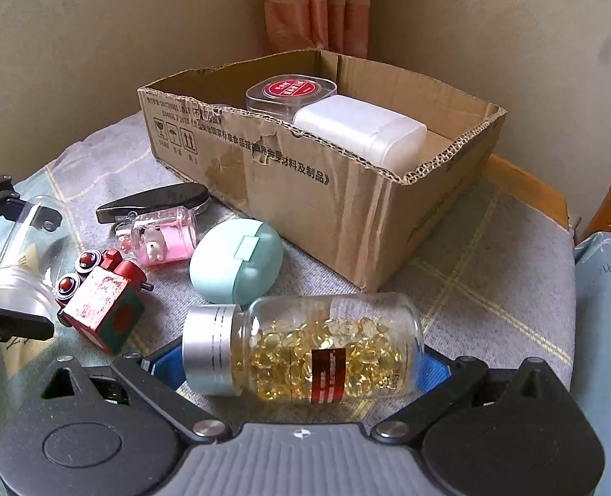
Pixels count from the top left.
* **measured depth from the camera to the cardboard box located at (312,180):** 14.8 cm
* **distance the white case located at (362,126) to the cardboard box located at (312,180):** 7.9 cm
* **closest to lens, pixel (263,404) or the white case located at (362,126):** Pixel (263,404)
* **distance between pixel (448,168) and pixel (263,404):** 15.0 cm
